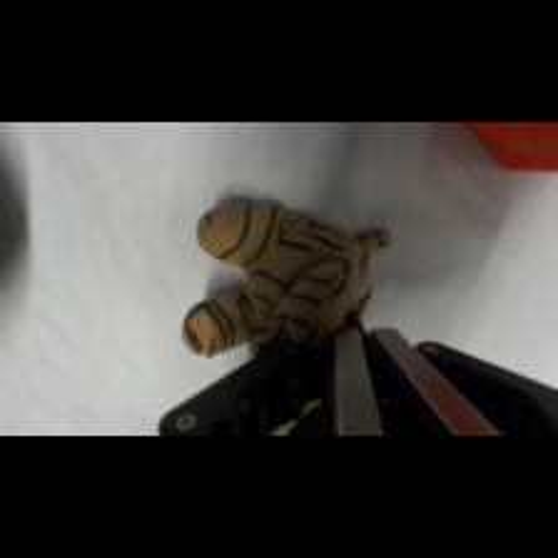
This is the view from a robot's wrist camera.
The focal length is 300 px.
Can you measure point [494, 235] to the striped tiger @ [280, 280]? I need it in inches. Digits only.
4.8
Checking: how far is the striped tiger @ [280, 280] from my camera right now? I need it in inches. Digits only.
5.5
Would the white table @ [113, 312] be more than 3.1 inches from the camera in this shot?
yes
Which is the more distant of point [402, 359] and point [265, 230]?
point [265, 230]
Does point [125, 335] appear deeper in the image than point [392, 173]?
yes
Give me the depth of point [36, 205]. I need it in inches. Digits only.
6.4
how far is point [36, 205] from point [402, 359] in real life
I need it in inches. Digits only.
7.7
